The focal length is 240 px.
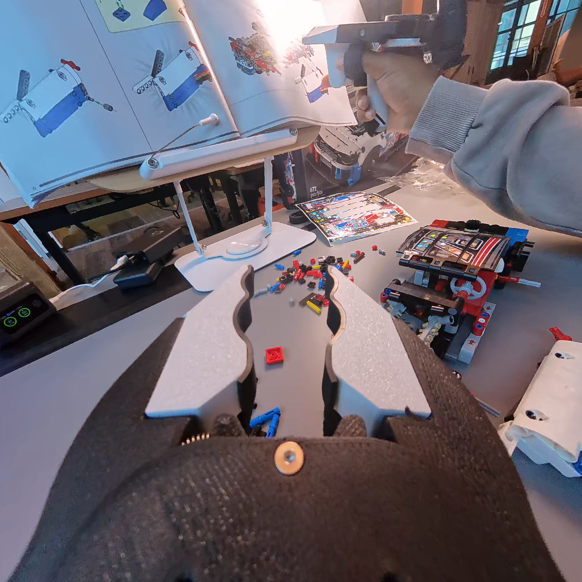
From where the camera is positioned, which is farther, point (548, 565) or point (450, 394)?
point (450, 394)

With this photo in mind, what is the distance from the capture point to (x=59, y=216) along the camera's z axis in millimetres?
1291

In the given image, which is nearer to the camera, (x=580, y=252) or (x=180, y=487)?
(x=180, y=487)

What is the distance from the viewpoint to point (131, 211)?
386.2 cm

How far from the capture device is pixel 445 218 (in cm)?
41.2

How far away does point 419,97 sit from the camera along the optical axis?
1.001 ft

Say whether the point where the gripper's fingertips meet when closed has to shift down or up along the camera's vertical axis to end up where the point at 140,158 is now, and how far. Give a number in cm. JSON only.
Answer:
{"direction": "up", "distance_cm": 13.3}

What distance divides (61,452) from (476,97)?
0.52 m

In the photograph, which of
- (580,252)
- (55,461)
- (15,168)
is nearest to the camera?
(55,461)

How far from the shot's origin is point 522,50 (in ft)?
12.55

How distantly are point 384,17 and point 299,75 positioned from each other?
0.37 m

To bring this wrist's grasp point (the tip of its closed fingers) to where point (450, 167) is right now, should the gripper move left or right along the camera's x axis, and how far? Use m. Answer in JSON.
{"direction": "right", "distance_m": 0.202}

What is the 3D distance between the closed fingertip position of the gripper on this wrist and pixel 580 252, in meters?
0.36

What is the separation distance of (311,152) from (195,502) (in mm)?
578

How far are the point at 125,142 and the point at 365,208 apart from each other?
1.235 ft

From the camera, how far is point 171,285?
0.38 metres

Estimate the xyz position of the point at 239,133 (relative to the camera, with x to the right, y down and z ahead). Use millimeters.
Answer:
(-67, -204, 316)

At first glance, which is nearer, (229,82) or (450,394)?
(450,394)

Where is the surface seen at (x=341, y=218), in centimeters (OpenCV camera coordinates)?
(9.2, -13.4, 44.9)

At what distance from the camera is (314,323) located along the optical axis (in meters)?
0.26

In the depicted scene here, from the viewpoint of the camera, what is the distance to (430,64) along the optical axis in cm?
29.1

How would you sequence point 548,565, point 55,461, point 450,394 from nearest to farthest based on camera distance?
point 548,565, point 450,394, point 55,461

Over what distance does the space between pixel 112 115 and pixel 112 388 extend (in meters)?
0.32

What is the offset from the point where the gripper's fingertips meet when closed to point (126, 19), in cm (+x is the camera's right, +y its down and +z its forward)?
(-16.7, -26.2, 9.6)

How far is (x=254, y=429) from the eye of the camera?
0.17 m

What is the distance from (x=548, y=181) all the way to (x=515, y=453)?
270 mm

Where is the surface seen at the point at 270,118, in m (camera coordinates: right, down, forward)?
(-0.027, -0.224, 0.317)
